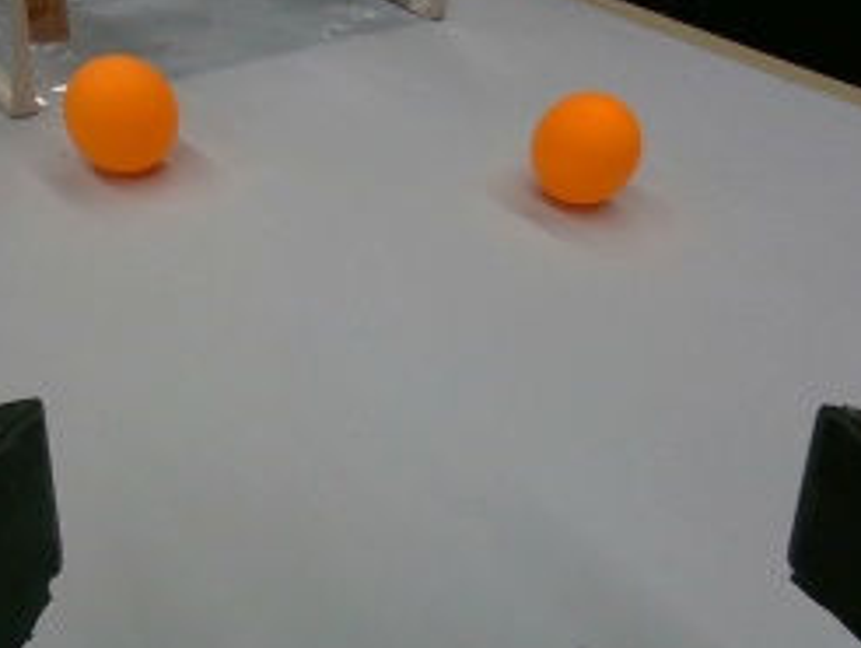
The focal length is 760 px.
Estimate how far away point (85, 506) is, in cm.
17.7
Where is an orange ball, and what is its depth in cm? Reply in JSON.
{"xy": [120, 110], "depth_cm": 25.8}
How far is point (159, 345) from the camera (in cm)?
21.9
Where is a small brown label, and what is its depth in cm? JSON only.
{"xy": [47, 22], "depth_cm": 29.8}
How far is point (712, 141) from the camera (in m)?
0.344
